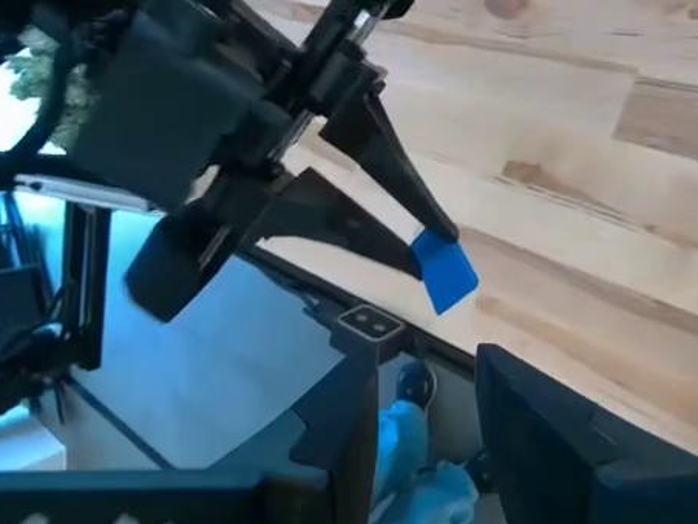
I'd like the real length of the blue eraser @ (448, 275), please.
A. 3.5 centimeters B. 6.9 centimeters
A

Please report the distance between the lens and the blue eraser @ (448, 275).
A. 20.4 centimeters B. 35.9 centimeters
A

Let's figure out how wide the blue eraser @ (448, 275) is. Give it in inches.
0.8 inches

